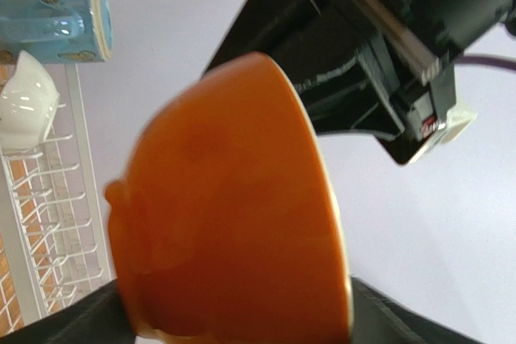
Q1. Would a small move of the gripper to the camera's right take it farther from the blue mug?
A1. Yes

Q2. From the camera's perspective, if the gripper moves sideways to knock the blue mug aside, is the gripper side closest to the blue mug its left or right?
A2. Left

